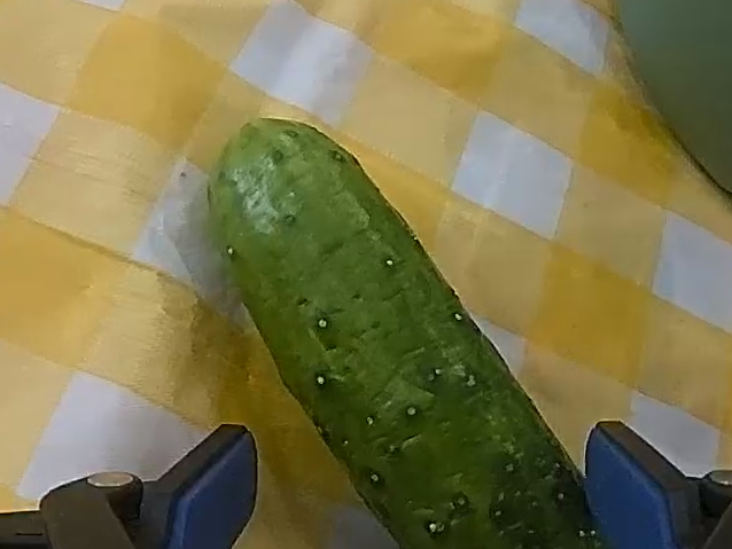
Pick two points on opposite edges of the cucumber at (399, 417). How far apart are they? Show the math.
Real span ~ 3.5 cm
Edges: (338, 461), (497, 350)
Span in pixels = sqrt((497 - 338)**2 + (461 - 350)**2) = 194 px
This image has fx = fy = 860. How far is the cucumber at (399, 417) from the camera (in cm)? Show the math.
Depth = focal length * real span / span in pixels = 860 * 3.5 / 194 = 15.5 cm
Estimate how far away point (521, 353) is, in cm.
20.1
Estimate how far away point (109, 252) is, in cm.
17.3
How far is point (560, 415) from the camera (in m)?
0.199
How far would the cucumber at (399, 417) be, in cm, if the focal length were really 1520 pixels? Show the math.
Depth = focal length * real span / span in pixels = 1520 * 3.5 / 194 = 27.4 cm
